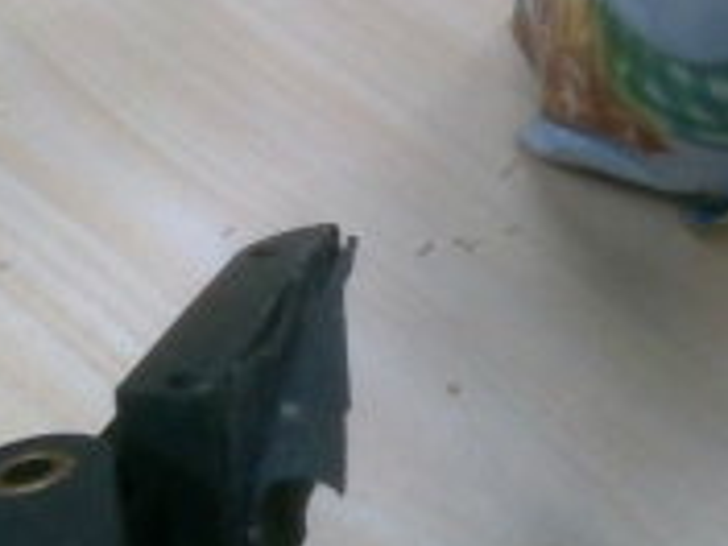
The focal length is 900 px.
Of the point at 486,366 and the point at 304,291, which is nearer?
the point at 304,291

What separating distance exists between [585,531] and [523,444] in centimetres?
1.7

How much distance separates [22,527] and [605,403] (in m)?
0.111

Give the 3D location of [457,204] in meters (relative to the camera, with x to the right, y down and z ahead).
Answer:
(0.019, -0.013, 0.176)

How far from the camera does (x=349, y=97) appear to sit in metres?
0.190

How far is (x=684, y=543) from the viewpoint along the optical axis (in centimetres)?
14.2

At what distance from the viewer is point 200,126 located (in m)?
0.186

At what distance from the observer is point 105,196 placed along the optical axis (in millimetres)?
178

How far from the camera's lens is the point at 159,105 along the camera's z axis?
18.9 centimetres

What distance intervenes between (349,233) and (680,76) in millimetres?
71

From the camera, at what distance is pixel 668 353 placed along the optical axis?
15.9 centimetres

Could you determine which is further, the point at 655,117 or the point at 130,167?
the point at 130,167

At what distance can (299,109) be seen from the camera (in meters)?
0.188

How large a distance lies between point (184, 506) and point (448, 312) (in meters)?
0.099

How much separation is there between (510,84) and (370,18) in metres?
0.036

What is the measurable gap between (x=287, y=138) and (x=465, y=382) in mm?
63

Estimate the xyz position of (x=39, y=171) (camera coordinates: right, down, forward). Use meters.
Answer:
(-0.059, -0.019, 0.181)

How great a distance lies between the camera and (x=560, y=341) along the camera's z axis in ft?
0.528

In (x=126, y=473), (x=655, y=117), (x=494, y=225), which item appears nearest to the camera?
(x=126, y=473)

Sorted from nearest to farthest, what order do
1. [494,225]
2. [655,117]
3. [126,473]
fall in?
[126,473] → [655,117] → [494,225]

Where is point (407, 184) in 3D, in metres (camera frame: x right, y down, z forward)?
(0.009, -0.018, 0.179)

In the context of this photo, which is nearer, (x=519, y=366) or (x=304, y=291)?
(x=304, y=291)

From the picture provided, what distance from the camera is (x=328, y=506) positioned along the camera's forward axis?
14.7cm
